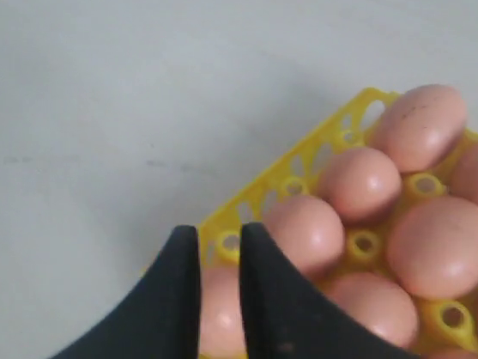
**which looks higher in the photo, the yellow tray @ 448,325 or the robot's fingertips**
The robot's fingertips.

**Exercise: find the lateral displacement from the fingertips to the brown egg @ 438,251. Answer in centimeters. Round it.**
Right 9cm.

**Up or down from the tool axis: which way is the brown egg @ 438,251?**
Down.

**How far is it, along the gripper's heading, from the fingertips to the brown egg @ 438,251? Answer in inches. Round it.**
Approximately 2in.

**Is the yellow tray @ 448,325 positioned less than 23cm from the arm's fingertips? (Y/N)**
Y.

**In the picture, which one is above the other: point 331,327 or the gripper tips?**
The gripper tips.

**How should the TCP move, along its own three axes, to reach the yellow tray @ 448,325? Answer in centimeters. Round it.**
Right 10cm / down 7cm / forward 4cm.

